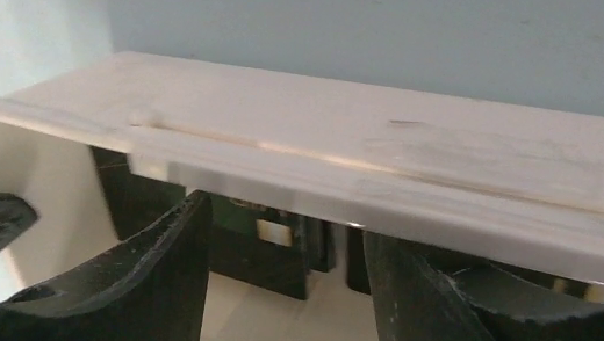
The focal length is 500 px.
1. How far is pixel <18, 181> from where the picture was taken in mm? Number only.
160
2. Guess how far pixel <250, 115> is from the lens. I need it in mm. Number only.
125
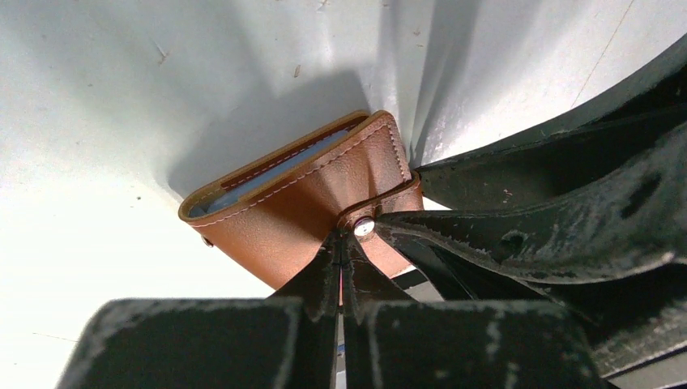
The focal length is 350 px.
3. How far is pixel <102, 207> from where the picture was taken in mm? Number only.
112
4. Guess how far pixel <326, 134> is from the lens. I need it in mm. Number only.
122
